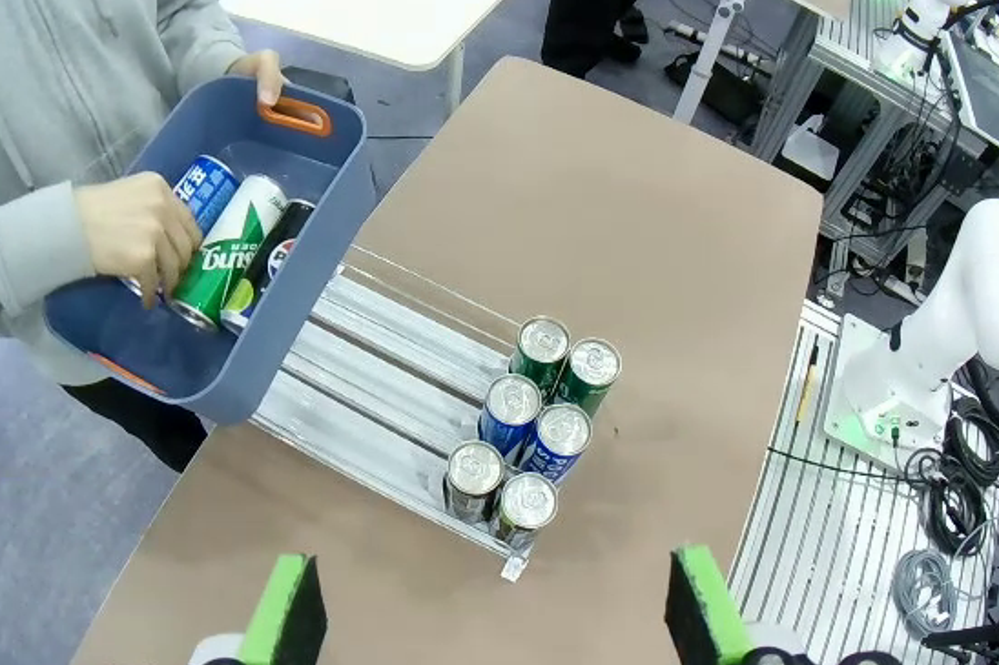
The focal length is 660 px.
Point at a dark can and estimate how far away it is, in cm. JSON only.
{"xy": [544, 339], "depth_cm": 63.5}
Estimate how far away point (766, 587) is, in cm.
81.4
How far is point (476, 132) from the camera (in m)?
0.953
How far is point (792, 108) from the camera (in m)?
1.717
